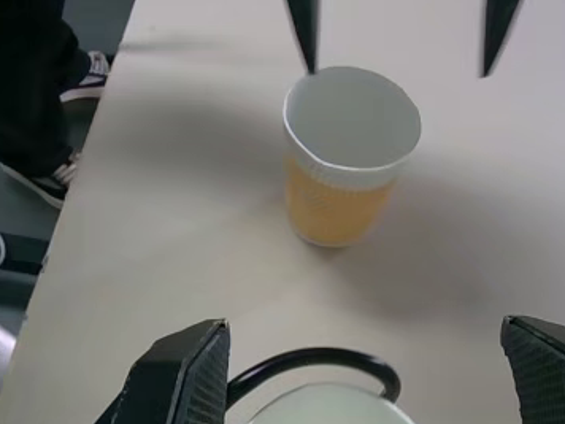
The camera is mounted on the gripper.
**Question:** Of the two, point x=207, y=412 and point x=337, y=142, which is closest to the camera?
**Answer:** point x=207, y=412

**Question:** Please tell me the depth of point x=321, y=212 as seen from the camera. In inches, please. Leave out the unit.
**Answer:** 13.5

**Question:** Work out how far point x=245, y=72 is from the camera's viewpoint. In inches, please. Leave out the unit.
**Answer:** 17.5

